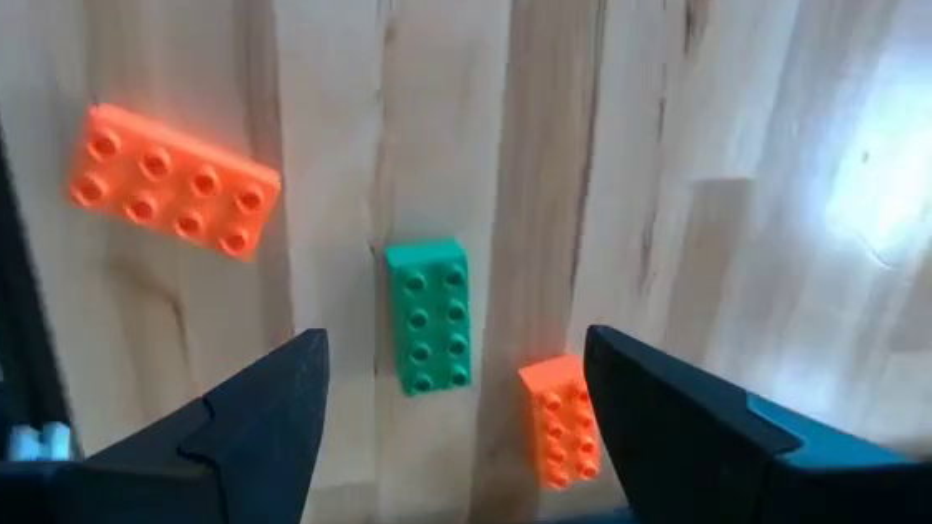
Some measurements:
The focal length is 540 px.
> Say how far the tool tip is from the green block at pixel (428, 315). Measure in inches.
4.6 in
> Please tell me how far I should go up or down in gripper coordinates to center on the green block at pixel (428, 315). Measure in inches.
down 1.9 in
